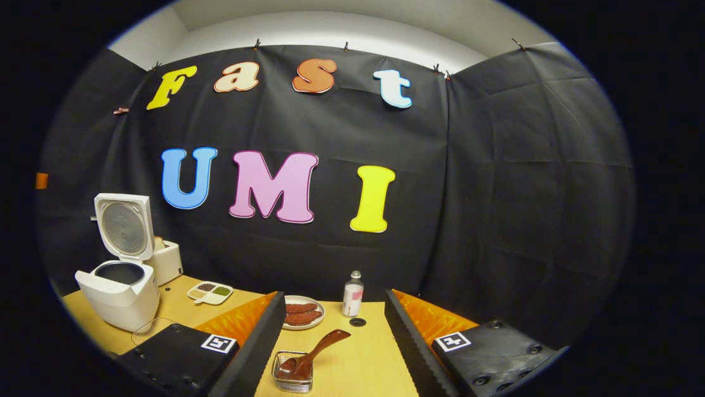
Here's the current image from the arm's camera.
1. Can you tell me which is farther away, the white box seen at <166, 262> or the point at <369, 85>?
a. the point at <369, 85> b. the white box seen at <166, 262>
a. the point at <369, 85>
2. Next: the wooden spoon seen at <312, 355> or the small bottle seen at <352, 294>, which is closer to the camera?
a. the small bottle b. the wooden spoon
b. the wooden spoon
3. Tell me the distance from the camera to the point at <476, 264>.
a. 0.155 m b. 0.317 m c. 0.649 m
c. 0.649 m
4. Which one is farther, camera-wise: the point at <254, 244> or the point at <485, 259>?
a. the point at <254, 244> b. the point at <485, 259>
a. the point at <254, 244>
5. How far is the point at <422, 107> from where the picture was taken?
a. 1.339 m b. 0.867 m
b. 0.867 m
